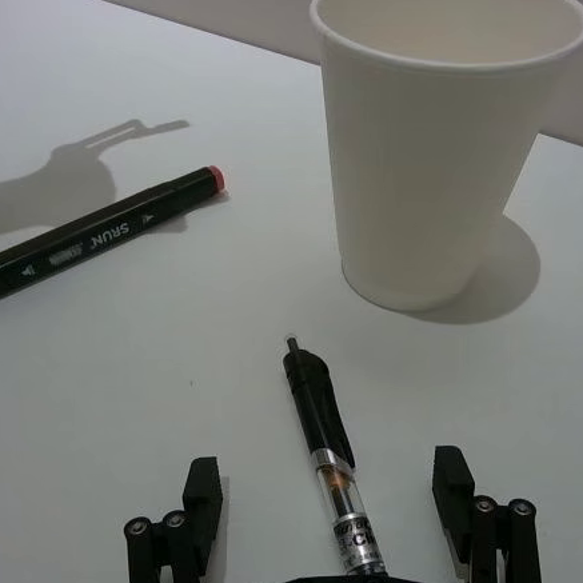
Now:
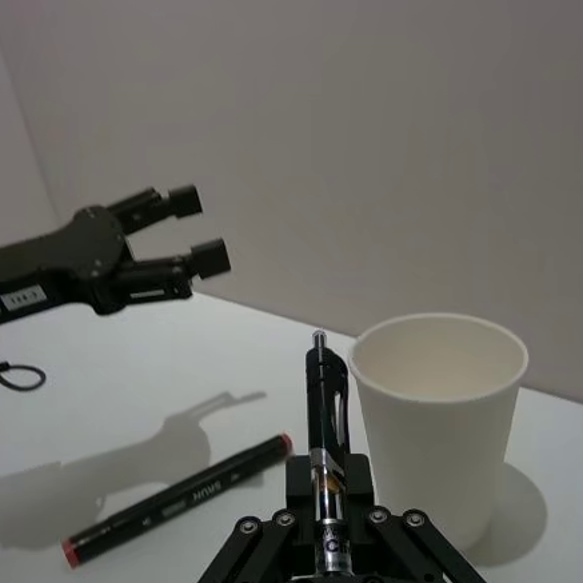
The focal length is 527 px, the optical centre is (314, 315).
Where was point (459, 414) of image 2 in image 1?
[488, 97]
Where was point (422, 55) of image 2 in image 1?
out of view
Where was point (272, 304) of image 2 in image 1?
[197, 14]
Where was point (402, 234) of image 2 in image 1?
out of view
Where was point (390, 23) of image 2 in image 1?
out of view
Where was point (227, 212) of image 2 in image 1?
out of view
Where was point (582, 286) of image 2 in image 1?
out of view
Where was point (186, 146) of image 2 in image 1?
out of view
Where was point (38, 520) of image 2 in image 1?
out of view
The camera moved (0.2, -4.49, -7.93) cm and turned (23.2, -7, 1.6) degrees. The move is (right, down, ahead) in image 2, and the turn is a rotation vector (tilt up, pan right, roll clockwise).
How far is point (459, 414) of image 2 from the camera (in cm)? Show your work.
Same point in image 1: (488, 97)
Lens distortion: small
Corrected for the turn = (488, 97) rotated by (-23.2, 7, -1.6) degrees = (543, 312)
Disparity in y = 312 - 414 = -102 px
Pixels from centre = 312 - 315 = -3 px
Depth = (focal length * move down - pixels from centre * move ahead) / disparity = (527 * (-4.49) - (-3) * (-7.93)) / (-102) = (-2366.23 - 23.79) / (-102) = -2390.02 / (-102) = 23.4 cm
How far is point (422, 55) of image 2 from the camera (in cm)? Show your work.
Same point in image 1: out of view, so can't triangulate
Depth ~ 36.3 cm
